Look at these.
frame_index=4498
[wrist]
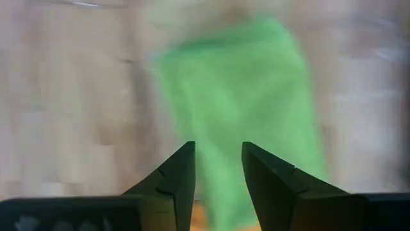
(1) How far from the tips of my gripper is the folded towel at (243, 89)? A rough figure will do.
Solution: 7 centimetres
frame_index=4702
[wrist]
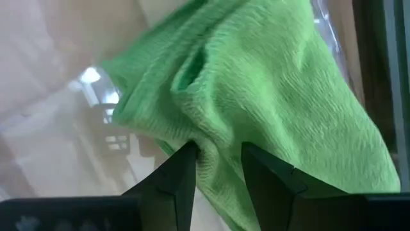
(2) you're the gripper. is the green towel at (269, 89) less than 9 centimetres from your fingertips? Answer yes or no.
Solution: Yes
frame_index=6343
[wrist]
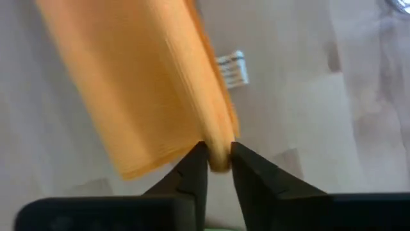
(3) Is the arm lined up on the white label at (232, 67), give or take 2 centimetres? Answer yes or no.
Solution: No
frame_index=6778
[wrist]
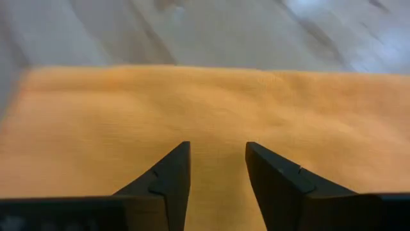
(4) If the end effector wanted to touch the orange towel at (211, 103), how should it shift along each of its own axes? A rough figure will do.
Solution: Left 1 centimetre, up 2 centimetres and forward 3 centimetres
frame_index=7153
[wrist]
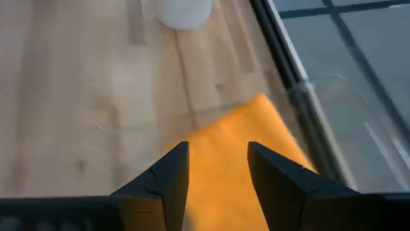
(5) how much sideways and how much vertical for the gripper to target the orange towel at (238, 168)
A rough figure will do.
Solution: Right 3 centimetres and down 9 centimetres
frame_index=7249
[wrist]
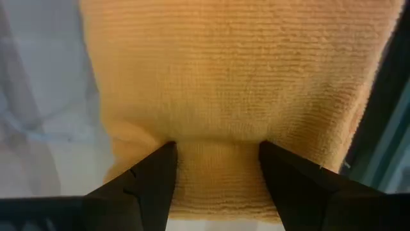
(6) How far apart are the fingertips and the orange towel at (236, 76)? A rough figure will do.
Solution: 4 centimetres
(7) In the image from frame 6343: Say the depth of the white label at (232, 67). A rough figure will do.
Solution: 15 centimetres
